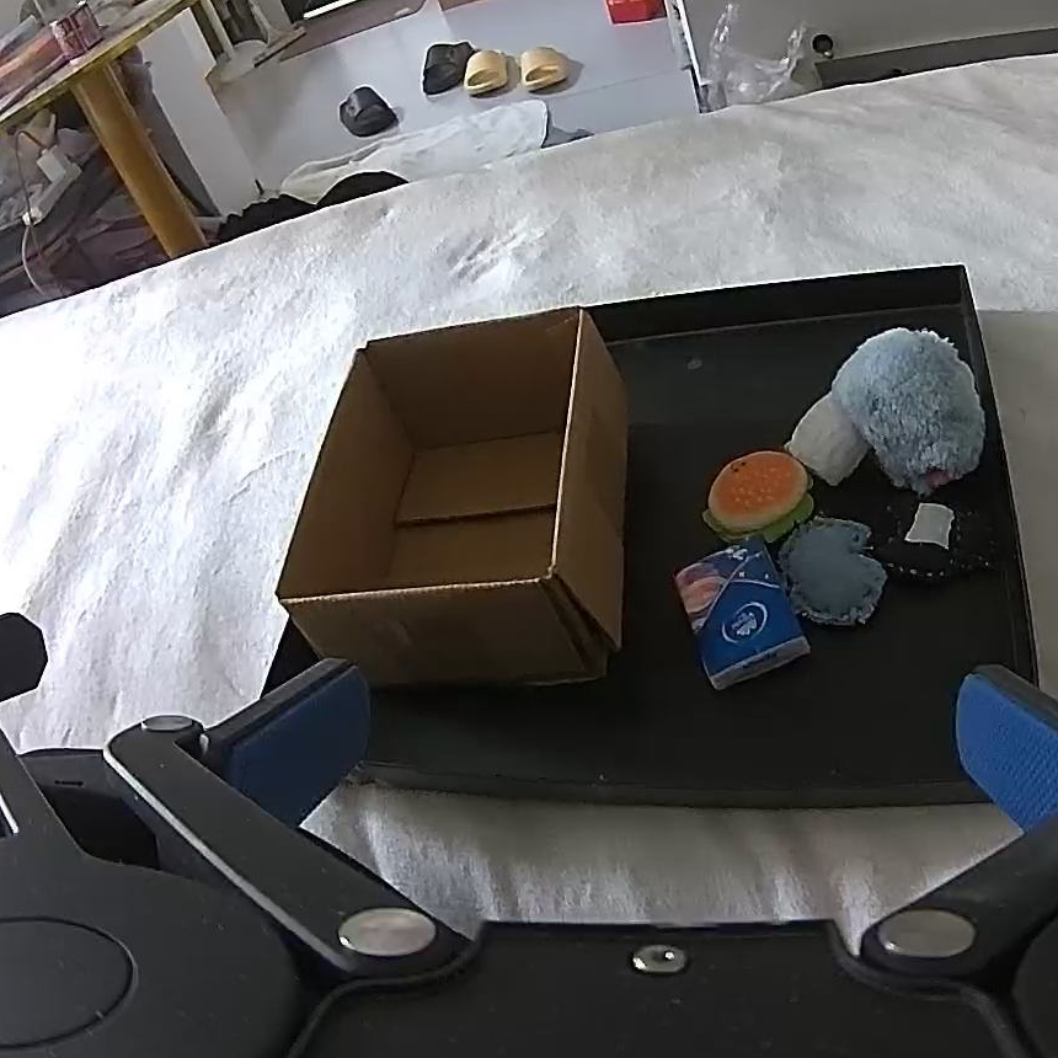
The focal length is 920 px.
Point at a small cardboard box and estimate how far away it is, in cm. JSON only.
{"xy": [460, 516], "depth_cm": 55.2}
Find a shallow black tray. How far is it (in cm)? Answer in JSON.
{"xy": [850, 726], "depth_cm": 42.0}
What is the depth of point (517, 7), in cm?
251.5
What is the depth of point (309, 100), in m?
2.47
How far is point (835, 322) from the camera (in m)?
0.61
